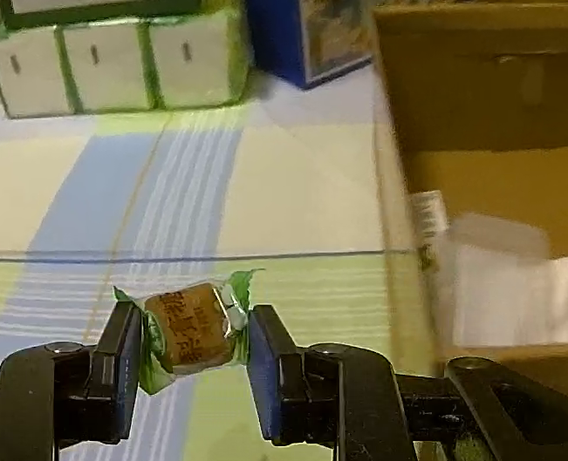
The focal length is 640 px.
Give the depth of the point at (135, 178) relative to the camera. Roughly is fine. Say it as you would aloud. fifty-four centimetres
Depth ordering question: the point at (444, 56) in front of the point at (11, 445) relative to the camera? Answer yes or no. no
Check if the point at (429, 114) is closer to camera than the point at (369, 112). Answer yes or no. yes
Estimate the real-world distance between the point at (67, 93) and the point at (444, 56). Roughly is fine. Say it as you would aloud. thirty-seven centimetres
